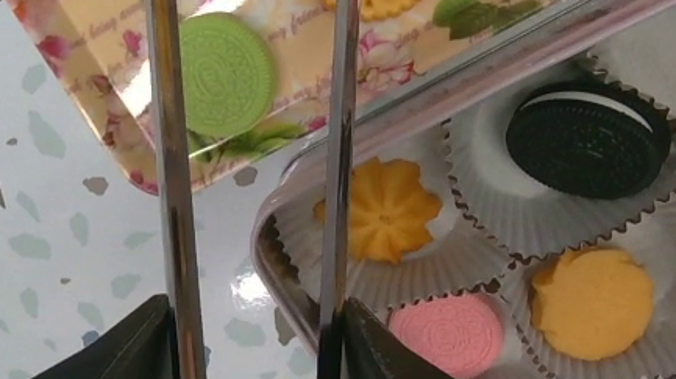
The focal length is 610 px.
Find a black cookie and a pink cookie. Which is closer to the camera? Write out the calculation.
Black cookie: at (586, 139), depth: about 18.4 cm
Pink cookie: at (455, 331), depth: about 23.7 cm
Compare the depths: 18.4 < 23.7
Answer: black cookie
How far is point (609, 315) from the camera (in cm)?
21.4
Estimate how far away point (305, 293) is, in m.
0.225
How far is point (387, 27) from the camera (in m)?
0.214
